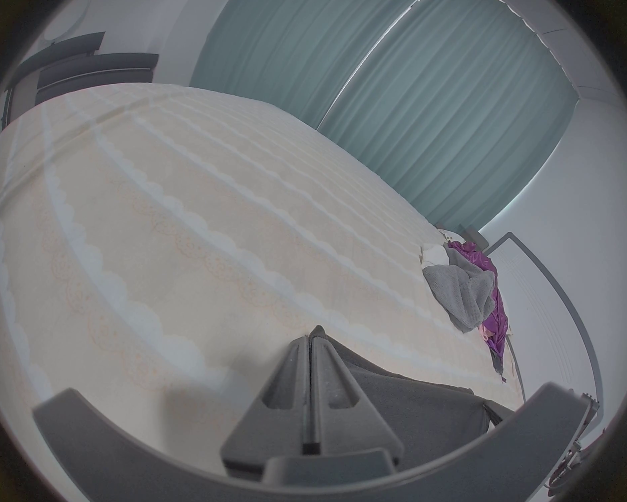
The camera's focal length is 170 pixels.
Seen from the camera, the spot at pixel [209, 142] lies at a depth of 211 millimeters.
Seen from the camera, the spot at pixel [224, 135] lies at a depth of 251 millimeters.
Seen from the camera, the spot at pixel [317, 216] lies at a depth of 228 millimeters.
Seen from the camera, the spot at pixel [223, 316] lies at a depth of 92 millimeters.
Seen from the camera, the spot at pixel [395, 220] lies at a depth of 471 millimeters.
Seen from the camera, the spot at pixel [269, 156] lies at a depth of 280 millimeters.
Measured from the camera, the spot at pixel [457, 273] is 307 millimeters away.
